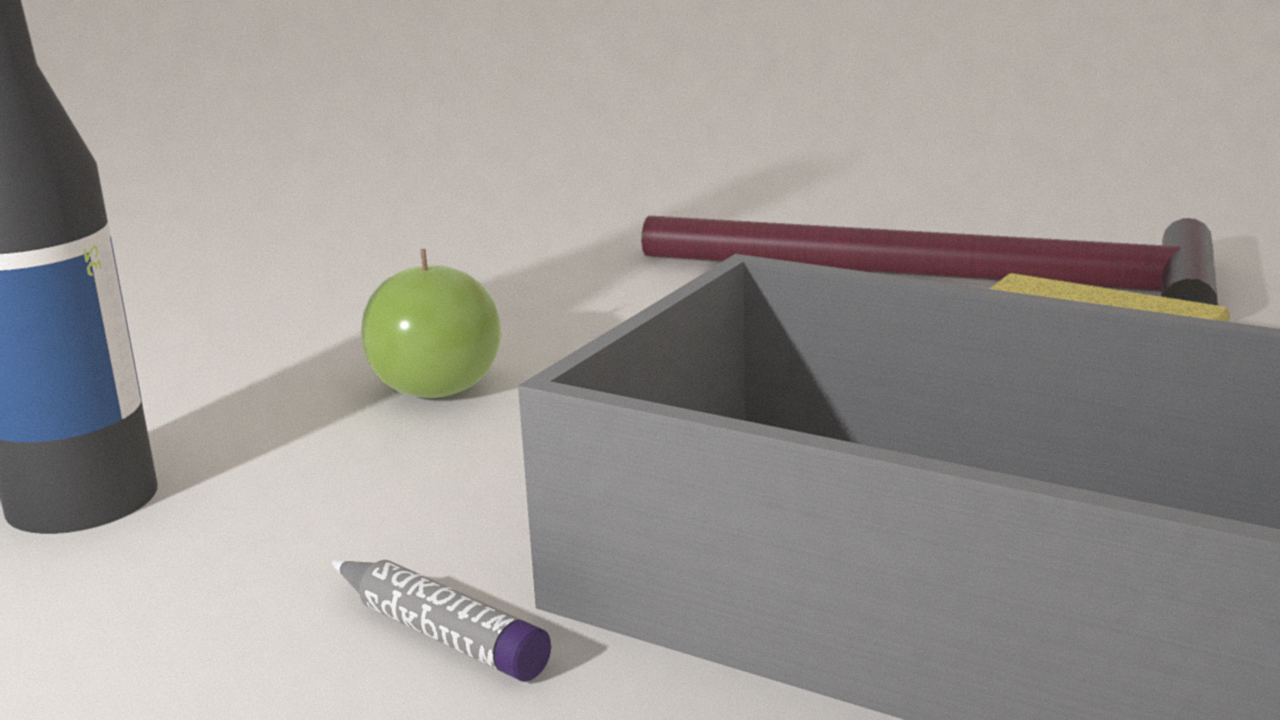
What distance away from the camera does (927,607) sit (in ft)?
1.307

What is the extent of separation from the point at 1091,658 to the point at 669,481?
0.133m

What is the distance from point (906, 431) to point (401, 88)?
3.174 ft

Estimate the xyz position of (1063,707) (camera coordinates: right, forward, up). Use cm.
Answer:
(11.8, 38.6, -9.7)

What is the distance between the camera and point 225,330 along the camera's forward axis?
2.487 ft

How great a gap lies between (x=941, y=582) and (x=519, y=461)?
0.242m

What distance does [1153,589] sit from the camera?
36.0cm

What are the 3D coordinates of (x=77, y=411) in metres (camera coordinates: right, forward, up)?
(-0.216, 0.534, -0.020)

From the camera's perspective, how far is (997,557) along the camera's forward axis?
0.381 meters

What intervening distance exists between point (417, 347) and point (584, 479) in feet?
0.650

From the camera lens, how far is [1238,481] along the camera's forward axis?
488 mm

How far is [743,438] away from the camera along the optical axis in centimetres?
41.2

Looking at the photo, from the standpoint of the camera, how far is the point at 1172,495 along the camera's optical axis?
1.647ft

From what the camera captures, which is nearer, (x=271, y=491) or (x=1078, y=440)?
(x=1078, y=440)

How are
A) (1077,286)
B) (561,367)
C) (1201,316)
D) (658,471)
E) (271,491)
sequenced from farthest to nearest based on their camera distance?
(1077,286), (1201,316), (271,491), (561,367), (658,471)

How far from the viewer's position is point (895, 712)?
0.417 meters

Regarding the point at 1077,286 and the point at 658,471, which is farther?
the point at 1077,286
